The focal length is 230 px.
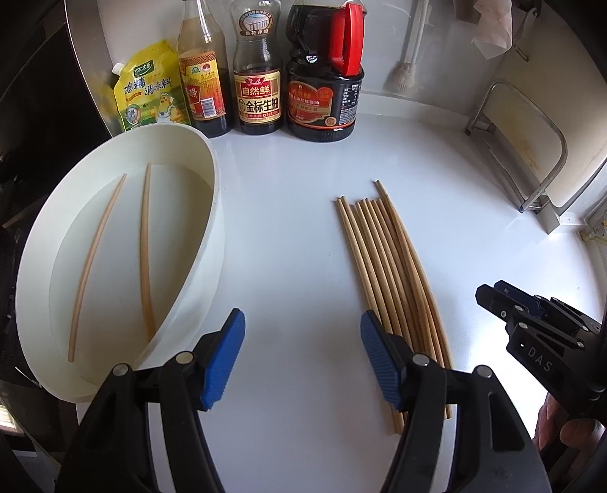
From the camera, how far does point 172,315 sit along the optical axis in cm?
10.6

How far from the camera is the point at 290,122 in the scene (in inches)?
11.44

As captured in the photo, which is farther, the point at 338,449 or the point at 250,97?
the point at 250,97

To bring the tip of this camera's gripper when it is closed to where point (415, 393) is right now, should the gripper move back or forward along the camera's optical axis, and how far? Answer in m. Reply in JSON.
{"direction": "back", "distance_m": 0.071}

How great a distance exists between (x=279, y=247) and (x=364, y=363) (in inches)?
5.10

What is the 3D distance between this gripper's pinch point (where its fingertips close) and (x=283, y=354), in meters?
0.065

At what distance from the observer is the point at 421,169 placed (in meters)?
0.283

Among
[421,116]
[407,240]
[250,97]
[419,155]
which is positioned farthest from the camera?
[421,116]

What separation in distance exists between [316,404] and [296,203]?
194mm

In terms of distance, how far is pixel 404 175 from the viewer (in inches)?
10.80

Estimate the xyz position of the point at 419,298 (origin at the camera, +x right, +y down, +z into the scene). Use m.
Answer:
(0.105, 0.040, 0.188)

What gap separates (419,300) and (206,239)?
0.588 ft

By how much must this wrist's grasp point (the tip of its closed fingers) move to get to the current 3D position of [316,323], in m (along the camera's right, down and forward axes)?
(0.012, 0.023, 0.056)

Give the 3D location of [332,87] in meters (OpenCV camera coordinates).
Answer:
(0.034, -0.193, 0.219)

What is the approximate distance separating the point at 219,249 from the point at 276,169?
0.471ft

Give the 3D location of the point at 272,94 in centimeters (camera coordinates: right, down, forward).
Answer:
(-4.0, -20.6, 24.7)

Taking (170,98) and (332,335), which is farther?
(170,98)

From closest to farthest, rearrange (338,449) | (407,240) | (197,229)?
1. (338,449)
2. (197,229)
3. (407,240)

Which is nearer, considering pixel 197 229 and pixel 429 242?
pixel 197 229

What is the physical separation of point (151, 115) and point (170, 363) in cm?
37.7

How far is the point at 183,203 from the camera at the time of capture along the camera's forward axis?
0.211 m

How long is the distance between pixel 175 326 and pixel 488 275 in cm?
30.9

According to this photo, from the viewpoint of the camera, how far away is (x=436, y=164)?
0.293 metres

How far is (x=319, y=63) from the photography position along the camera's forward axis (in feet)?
0.665

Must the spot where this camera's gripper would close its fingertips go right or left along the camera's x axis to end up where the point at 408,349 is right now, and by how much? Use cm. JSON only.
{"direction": "right", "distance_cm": 4.3}

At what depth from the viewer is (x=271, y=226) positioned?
0.229 metres

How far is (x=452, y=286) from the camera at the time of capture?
0.671ft
